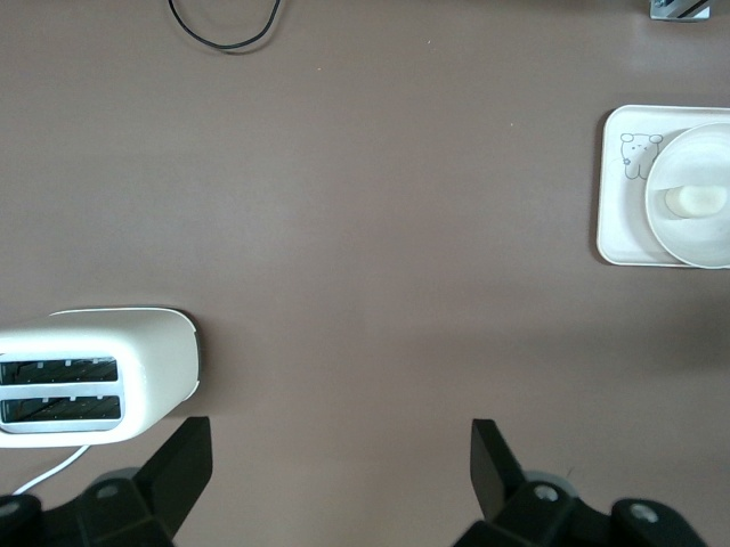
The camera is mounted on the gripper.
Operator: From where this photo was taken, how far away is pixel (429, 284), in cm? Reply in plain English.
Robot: The range from the camera to pixel (429, 284) is 62.8 cm.
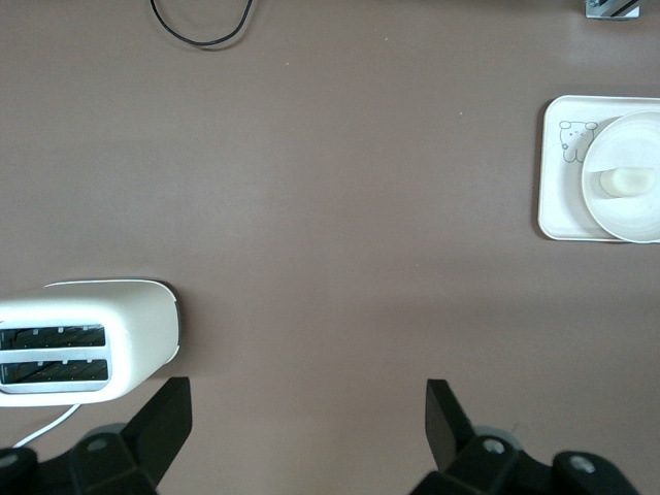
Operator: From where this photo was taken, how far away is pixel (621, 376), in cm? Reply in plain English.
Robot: The range from the camera to pixel (621, 376) is 64.7 cm.
